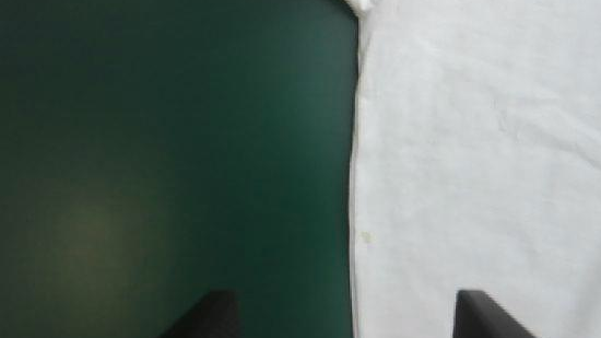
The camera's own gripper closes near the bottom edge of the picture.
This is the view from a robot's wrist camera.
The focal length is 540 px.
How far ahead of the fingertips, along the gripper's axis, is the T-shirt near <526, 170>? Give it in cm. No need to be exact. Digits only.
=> 15
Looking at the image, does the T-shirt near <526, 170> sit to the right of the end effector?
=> Yes
